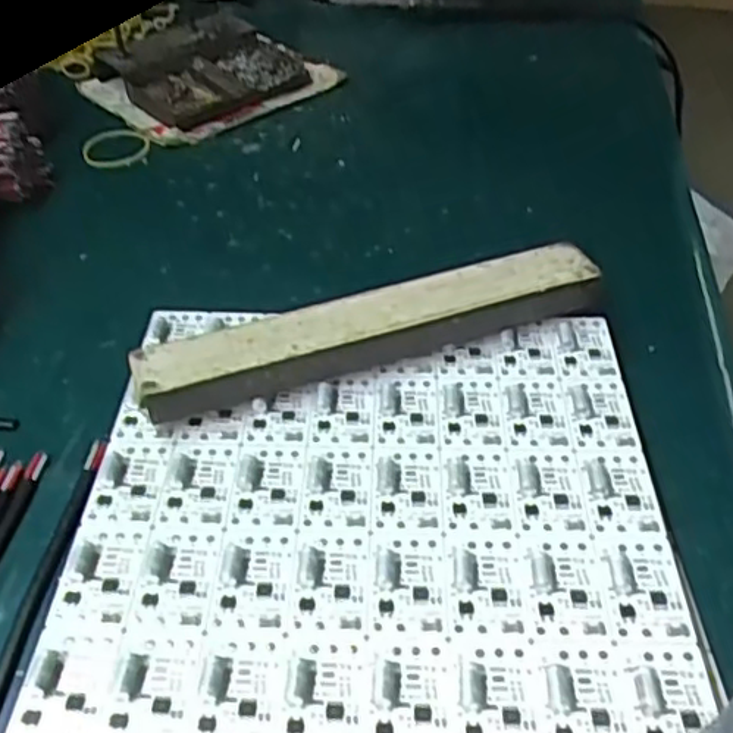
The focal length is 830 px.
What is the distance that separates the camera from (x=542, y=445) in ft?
1.053

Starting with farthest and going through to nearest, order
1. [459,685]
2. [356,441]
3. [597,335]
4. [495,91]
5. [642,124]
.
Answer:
[642,124] > [495,91] > [597,335] > [356,441] > [459,685]

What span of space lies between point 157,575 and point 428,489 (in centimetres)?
9.9

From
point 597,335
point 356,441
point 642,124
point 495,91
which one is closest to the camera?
point 356,441

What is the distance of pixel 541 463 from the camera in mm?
316

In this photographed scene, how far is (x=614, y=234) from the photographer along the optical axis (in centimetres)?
80.9

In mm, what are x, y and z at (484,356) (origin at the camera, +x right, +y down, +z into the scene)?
(51, -4, 359)

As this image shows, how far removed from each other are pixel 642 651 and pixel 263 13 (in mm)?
643

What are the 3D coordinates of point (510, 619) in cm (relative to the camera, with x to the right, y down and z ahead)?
(4.6, 8.1, 26.7)

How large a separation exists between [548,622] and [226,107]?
0.416 m

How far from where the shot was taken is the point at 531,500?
0.986ft

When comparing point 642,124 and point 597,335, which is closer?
point 597,335

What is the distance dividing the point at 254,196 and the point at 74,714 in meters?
0.323

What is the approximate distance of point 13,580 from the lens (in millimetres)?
297

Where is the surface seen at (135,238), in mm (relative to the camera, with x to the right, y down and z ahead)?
(-127, -70, 460)

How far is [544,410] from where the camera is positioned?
0.336m

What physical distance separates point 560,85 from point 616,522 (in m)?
0.440

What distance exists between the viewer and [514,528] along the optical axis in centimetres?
29.2

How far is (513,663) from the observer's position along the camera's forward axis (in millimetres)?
256

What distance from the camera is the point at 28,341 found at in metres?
0.393

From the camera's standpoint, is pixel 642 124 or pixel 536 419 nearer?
pixel 536 419

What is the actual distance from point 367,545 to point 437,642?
43 millimetres

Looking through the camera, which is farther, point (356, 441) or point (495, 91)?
point (495, 91)
